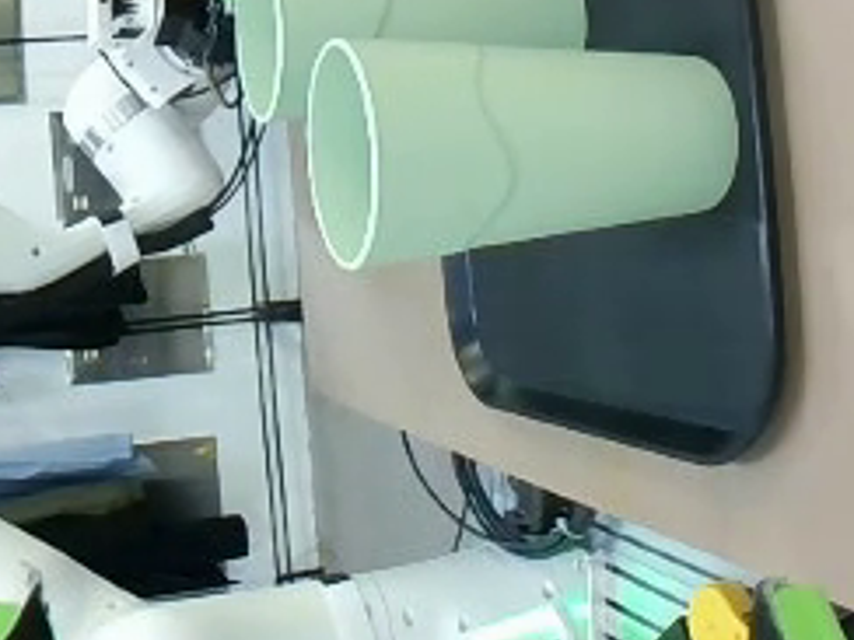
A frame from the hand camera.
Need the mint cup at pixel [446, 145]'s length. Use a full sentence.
At its longest, the mint cup at pixel [446, 145] measures roughly 6.8 inches.
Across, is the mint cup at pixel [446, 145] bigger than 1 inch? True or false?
True.
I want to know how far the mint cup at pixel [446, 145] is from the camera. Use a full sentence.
The photo places the mint cup at pixel [446, 145] at a depth of 17.5 inches.
